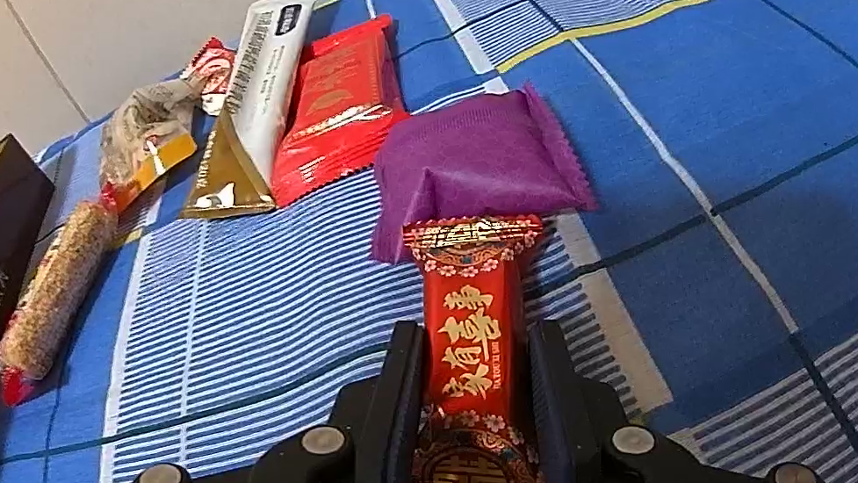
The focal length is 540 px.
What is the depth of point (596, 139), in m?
0.173
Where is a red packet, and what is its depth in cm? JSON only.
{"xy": [474, 456], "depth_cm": 10.0}
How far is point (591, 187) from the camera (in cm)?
15.9
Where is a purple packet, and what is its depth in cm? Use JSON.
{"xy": [493, 154], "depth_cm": 14.6}
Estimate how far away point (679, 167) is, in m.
0.154
